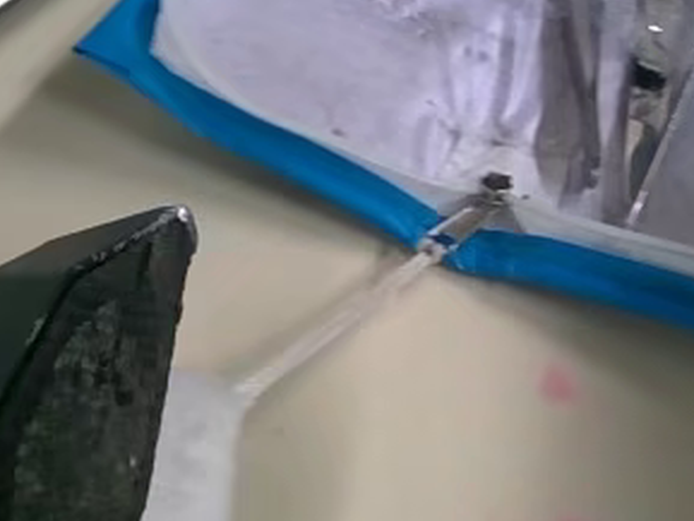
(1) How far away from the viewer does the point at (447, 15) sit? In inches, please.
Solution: 8.5 inches
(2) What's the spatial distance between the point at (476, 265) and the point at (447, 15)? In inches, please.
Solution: 2.8 inches
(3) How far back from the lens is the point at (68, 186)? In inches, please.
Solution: 7.1 inches
